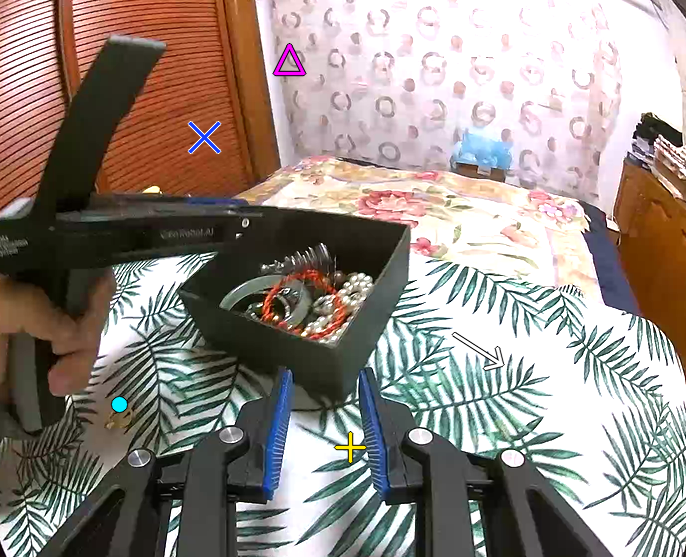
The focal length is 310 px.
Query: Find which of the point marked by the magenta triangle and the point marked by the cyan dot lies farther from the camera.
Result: the point marked by the magenta triangle
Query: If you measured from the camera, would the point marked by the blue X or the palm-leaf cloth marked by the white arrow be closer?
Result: the palm-leaf cloth marked by the white arrow
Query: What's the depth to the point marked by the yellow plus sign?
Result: about 0.155 meters
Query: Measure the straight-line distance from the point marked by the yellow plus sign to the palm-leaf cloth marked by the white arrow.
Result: about 0.116 meters
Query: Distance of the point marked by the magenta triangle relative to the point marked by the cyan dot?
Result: about 2.368 meters
